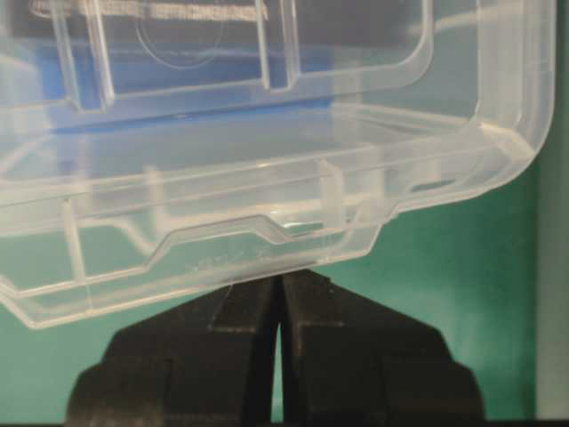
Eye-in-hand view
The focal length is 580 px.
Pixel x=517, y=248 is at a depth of 0.383 meters.
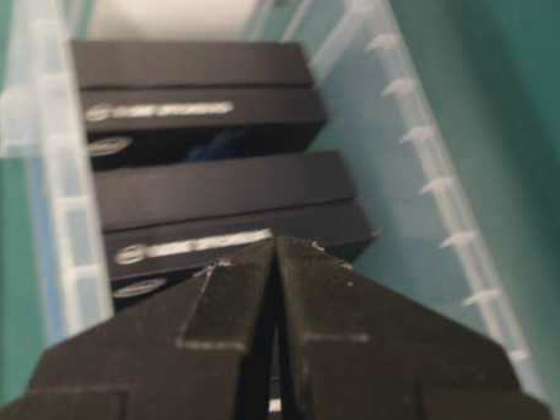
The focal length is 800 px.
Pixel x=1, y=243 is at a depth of 0.463 meters.
